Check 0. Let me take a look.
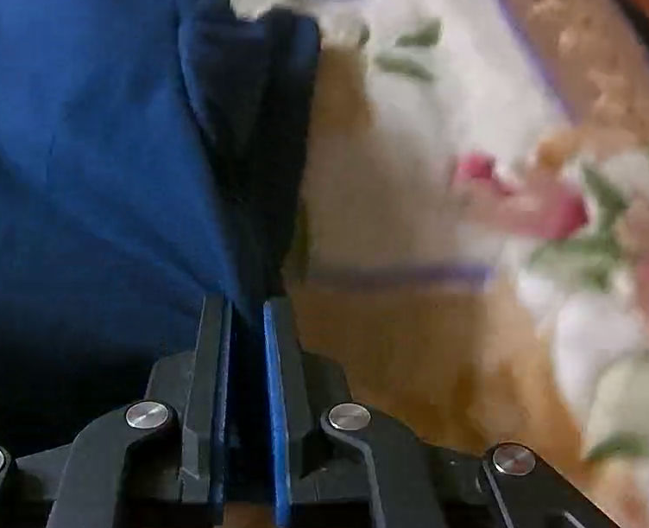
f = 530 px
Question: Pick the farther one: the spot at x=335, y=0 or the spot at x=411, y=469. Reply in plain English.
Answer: Given the spot at x=335, y=0 and the spot at x=411, y=469, the farther one from the lens is the spot at x=335, y=0.

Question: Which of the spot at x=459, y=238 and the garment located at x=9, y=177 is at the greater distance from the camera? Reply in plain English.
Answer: Given the spot at x=459, y=238 and the garment located at x=9, y=177, the farther one from the lens is the spot at x=459, y=238.

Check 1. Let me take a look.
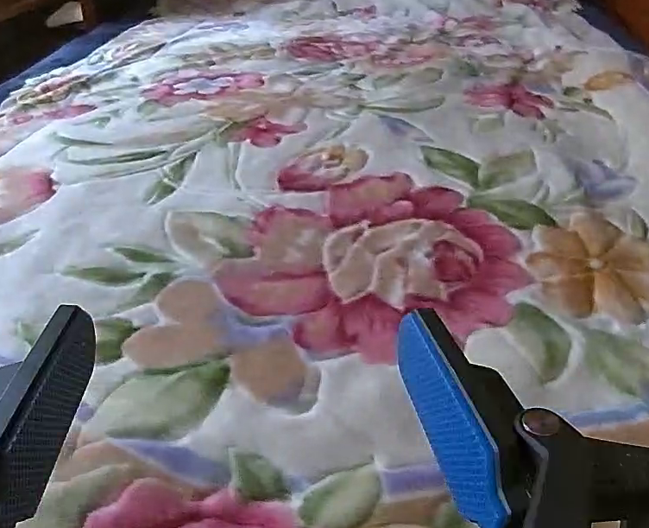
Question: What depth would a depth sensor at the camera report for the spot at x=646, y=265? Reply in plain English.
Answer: From where the picture was taken, the spot at x=646, y=265 is about 36.3 centimetres away.

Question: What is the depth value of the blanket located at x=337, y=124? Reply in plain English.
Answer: Looking through the camera, the blanket located at x=337, y=124 is about 60.1 centimetres away.

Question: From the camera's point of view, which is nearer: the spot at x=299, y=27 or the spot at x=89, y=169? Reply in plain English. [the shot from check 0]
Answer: Out of the spot at x=299, y=27 and the spot at x=89, y=169, closest to the camera is the spot at x=89, y=169.

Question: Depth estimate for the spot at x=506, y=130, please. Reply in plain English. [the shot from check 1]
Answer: The camera sees the spot at x=506, y=130 at a depth of 57.6 centimetres.

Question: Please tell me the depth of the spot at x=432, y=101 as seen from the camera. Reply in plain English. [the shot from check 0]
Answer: Measured from the camera, the spot at x=432, y=101 is 33.1 centimetres away.

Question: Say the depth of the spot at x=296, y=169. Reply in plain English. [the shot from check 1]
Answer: The spot at x=296, y=169 appears at a camera distance of 50.5 centimetres.

